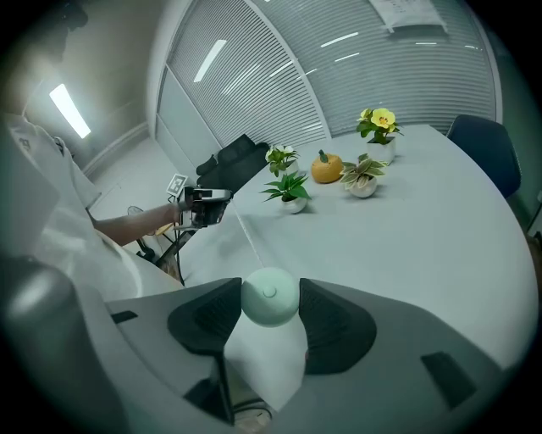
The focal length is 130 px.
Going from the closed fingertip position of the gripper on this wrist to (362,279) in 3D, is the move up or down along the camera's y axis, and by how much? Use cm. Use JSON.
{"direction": "down", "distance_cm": 3.3}

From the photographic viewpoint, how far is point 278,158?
15.82 inches

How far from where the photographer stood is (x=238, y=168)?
1044 mm

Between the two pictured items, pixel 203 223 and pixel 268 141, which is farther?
pixel 268 141

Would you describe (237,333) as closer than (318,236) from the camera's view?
Yes

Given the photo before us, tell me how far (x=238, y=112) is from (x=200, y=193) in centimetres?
99.5

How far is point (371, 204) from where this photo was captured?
22.1cm

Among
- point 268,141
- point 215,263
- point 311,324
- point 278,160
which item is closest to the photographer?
point 311,324

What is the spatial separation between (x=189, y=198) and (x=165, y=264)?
3.407 meters

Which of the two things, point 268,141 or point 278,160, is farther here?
point 268,141

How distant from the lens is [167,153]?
7.593 feet

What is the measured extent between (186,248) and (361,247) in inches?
24.57

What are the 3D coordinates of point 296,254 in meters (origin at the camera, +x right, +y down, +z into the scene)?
(0.050, 0.071, 0.232)

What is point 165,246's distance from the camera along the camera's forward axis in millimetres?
2811

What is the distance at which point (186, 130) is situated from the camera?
1385mm

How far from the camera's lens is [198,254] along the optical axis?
1.352 feet

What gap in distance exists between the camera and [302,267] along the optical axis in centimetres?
20.6

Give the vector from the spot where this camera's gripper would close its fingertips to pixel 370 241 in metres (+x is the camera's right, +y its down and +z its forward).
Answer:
(0.169, -0.013, 0.068)

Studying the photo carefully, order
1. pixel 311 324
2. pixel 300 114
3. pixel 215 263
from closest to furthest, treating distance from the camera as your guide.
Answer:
1. pixel 311 324
2. pixel 215 263
3. pixel 300 114

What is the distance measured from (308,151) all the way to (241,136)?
23.56 inches

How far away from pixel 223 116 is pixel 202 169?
72.0 centimetres

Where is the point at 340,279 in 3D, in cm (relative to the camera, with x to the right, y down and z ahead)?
(10.0, 9.0, 16.0)

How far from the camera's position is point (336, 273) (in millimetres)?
169

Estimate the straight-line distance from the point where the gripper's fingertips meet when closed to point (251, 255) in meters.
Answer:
0.191

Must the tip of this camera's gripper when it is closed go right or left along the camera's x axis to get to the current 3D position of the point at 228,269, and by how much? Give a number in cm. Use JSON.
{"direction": "left", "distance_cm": 9.5}

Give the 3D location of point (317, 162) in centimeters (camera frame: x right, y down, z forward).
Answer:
(13.7, -15.9, 34.6)

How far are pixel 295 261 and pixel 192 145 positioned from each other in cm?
213.5
